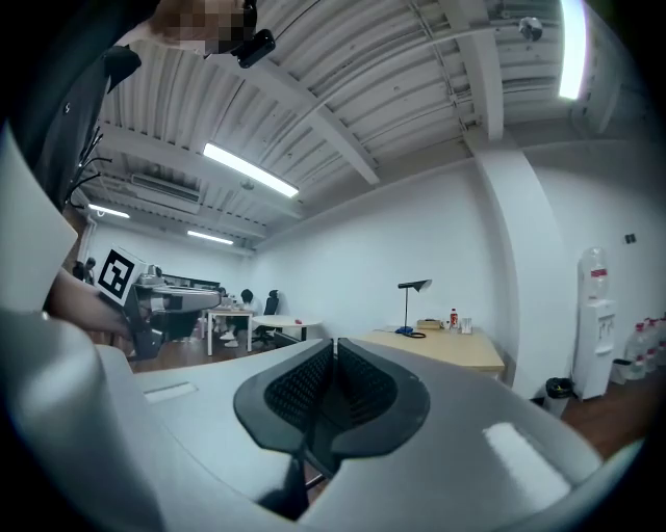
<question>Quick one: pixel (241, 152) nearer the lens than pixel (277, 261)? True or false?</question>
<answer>True</answer>
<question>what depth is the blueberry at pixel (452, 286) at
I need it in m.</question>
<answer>Blueberry not visible</answer>
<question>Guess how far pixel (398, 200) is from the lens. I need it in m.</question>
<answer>2.02 m</answer>
